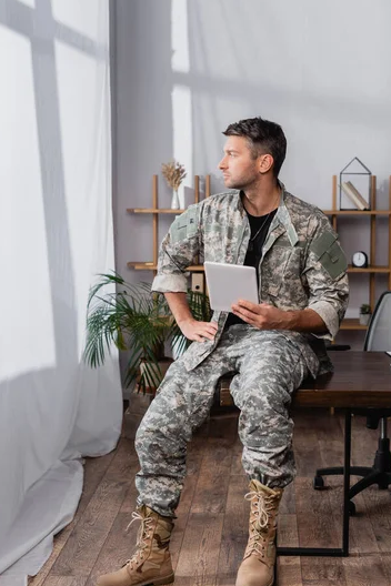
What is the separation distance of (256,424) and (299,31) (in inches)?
122

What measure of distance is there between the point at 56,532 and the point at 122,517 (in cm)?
29

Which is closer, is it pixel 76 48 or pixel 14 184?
pixel 14 184

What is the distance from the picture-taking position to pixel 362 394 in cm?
250

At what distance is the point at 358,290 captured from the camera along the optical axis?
501cm

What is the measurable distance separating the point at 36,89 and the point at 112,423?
1820 mm

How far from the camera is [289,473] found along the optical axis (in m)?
2.49

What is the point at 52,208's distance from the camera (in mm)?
3472

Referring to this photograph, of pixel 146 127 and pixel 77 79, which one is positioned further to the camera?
pixel 146 127

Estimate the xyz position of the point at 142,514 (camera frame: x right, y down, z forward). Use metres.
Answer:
(-0.16, 0.69, 2.58)

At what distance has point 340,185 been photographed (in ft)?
15.8

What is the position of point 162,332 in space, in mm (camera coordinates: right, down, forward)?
(-171, 206, 4352)

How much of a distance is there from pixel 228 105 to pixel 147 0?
79cm

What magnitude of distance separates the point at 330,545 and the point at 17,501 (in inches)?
44.2

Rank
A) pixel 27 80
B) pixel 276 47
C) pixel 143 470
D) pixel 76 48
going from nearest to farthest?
pixel 143 470, pixel 27 80, pixel 76 48, pixel 276 47

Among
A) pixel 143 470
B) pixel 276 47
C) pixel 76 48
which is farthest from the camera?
pixel 276 47

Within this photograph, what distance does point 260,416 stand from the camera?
2.44 meters

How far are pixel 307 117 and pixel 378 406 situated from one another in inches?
110

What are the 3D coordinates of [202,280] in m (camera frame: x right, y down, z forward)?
(0.04, -0.07, 4.79)

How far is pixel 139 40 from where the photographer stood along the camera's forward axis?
4.93 meters

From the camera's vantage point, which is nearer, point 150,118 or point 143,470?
point 143,470

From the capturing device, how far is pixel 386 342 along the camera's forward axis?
374cm

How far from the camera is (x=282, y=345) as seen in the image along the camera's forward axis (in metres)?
2.68
